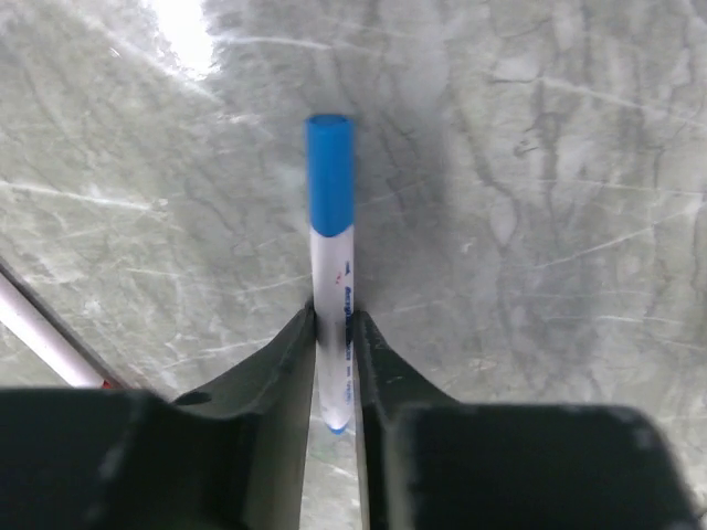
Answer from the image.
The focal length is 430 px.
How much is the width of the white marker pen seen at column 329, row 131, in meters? Looks like 0.012 meters.
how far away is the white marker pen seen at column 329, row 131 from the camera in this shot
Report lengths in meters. About 0.105 meters.
